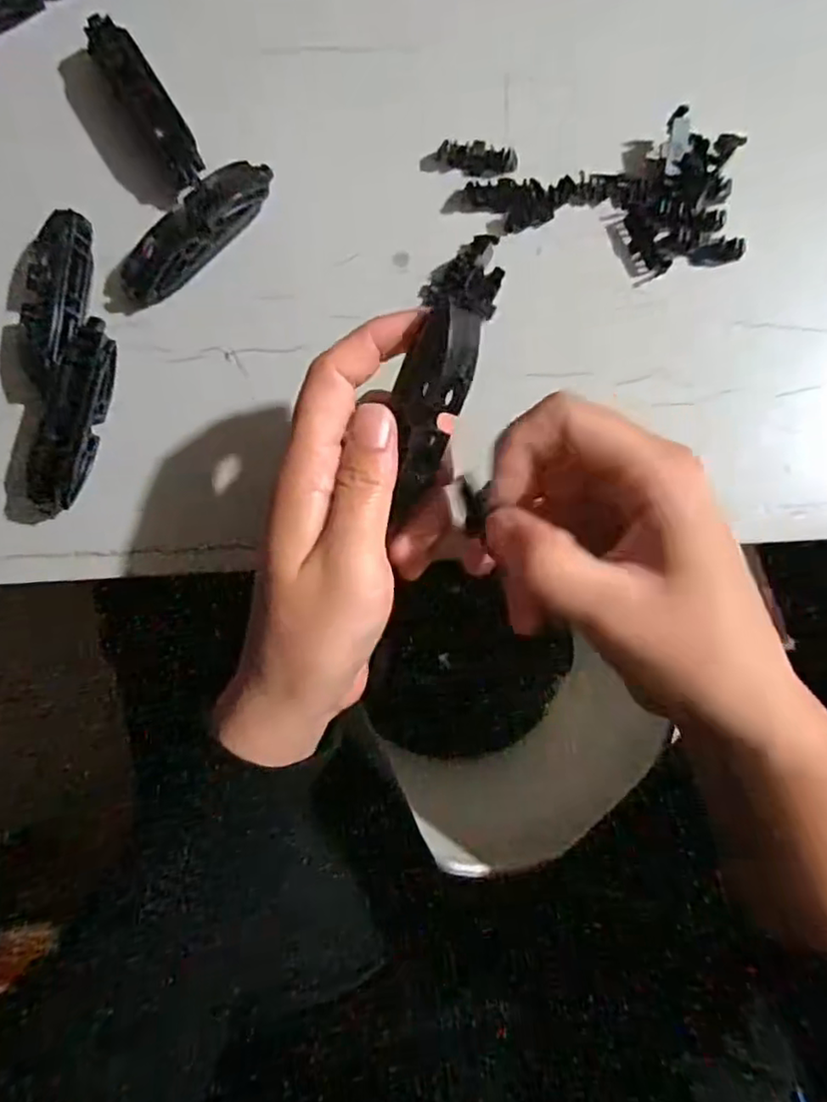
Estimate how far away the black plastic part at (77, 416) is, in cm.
26.2
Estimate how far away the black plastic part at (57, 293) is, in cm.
26.1
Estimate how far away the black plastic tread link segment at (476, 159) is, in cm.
27.7
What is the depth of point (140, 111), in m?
0.259
